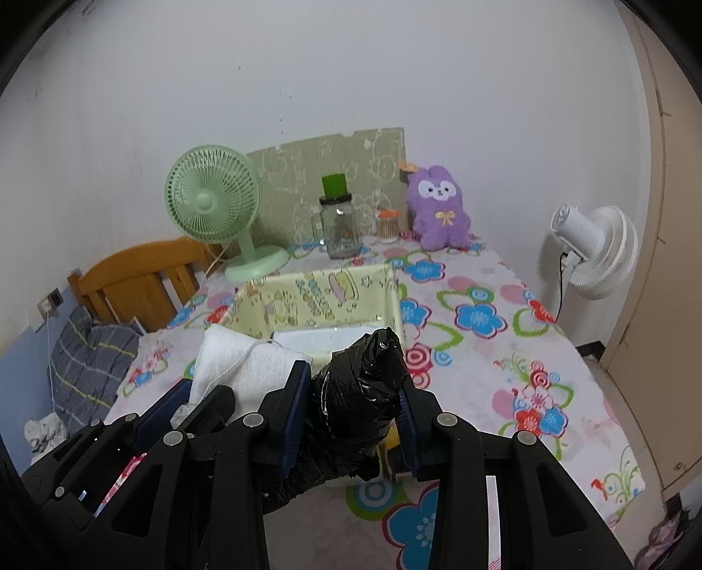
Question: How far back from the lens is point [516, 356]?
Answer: 11.4 inches

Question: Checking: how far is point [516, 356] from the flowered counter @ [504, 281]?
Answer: 7.6 inches

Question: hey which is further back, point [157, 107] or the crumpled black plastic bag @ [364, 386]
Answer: Point [157, 107]

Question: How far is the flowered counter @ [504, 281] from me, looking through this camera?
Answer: 17.0 inches

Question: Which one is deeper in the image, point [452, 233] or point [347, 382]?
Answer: Point [452, 233]

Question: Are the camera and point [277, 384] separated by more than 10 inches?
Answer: No

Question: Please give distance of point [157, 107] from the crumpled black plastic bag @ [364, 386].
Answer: 35.9 inches

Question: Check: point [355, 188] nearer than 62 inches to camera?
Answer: Yes

